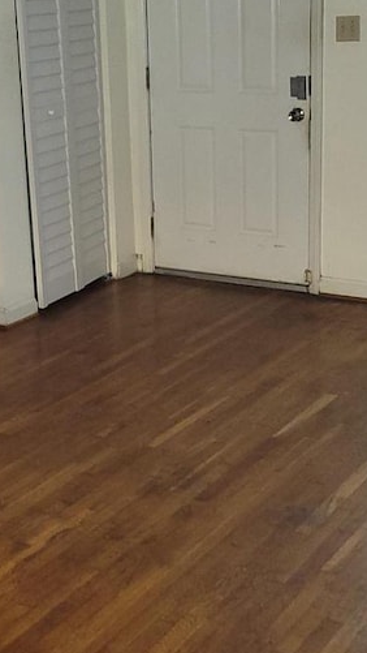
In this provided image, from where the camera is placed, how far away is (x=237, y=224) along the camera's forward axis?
5.44m

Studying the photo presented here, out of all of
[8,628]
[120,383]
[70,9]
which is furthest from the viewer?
[70,9]

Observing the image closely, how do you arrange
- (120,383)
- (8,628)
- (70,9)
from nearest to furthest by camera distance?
(8,628) < (120,383) < (70,9)

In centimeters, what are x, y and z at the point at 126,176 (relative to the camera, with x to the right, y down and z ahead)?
(-29, -76, 563)

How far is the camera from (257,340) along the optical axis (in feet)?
15.3

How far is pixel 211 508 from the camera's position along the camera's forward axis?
10.6ft

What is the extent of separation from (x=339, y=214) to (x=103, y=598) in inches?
110

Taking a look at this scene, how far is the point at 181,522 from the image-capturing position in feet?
10.4

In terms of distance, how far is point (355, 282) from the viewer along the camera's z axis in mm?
5183

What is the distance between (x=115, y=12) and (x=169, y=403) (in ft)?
7.48

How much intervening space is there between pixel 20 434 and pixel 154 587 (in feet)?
3.66

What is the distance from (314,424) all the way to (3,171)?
73.8 inches

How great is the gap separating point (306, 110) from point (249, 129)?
0.31 metres

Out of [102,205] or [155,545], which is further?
[102,205]

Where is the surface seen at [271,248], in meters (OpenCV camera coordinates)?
(0.42, -0.38, 5.37)

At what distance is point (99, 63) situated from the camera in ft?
17.5

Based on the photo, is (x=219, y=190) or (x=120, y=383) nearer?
(x=120, y=383)

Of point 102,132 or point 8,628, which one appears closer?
point 8,628

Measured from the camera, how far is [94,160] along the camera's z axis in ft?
17.7

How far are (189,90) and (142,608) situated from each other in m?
3.24

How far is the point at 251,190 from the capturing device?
5353 mm

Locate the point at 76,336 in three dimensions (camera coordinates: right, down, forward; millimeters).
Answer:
(-465, 45, 4799)

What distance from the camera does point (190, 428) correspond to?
12.5 feet
